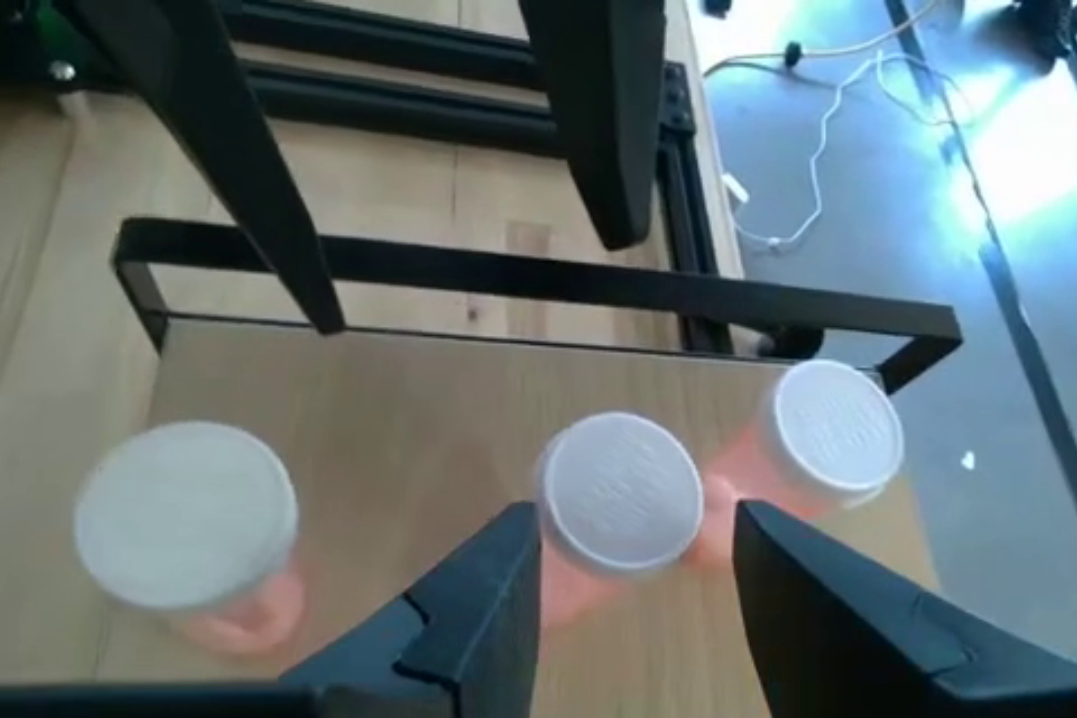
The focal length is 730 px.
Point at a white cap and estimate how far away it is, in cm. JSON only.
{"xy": [185, 526], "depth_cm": 9.6}
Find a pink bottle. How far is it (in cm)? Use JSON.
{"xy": [813, 458], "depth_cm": 12.5}
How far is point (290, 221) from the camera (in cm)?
10.6
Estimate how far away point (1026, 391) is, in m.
1.661
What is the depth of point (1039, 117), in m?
2.187
